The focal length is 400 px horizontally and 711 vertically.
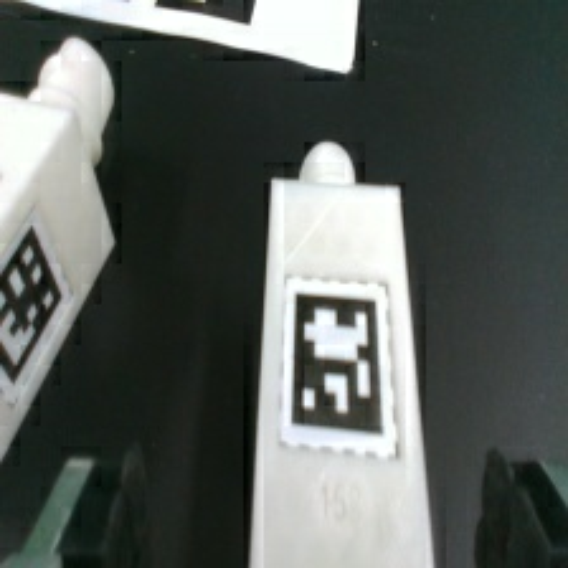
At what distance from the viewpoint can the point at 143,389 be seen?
128 millimetres

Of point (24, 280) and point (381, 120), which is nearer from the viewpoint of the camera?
point (24, 280)

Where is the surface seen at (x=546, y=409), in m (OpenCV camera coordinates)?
(0.081, 0.023, 0.126)

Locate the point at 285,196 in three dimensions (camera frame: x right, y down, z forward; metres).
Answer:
(-0.001, -0.013, 0.111)

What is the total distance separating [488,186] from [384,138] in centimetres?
4.1

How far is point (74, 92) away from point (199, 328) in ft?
0.203

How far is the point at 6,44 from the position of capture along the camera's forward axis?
0.620ft

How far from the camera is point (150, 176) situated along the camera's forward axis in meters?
0.159

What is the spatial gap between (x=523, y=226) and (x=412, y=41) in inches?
2.81

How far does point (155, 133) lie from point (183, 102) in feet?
0.049

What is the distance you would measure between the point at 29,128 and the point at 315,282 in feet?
0.287

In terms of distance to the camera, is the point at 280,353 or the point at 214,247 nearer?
the point at 280,353

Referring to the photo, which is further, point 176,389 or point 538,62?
point 538,62

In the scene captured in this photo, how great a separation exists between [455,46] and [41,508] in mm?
193

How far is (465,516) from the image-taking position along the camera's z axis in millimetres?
114

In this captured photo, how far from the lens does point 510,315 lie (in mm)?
137

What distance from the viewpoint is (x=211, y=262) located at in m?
0.145

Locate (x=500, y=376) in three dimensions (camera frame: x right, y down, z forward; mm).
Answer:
(68, 18, 129)

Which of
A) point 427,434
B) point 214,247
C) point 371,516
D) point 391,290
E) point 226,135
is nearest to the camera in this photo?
point 371,516

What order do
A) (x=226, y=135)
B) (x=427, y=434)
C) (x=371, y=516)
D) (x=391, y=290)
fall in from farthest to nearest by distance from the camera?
(x=226, y=135) → (x=427, y=434) → (x=391, y=290) → (x=371, y=516)

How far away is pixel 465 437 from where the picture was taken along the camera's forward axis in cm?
12.2

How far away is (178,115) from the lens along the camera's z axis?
172mm

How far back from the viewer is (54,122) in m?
0.117
